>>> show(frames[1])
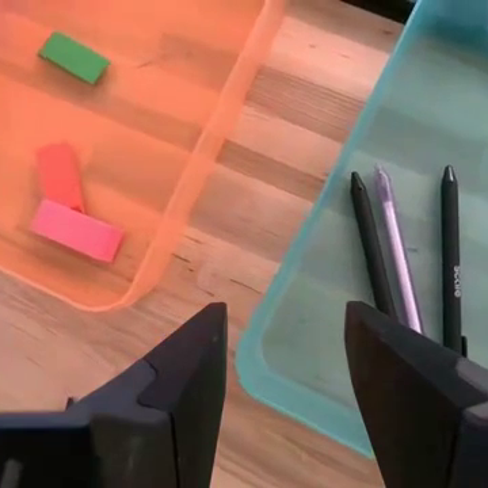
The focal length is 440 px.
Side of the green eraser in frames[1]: left.
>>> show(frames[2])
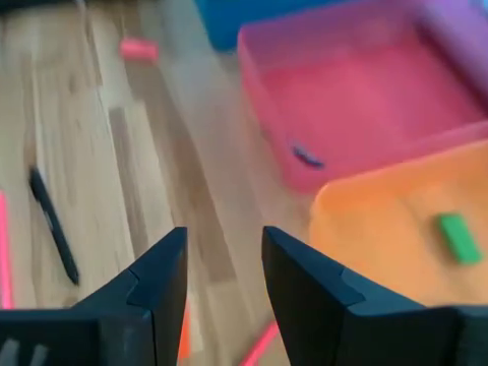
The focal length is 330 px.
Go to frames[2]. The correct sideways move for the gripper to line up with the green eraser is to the right.
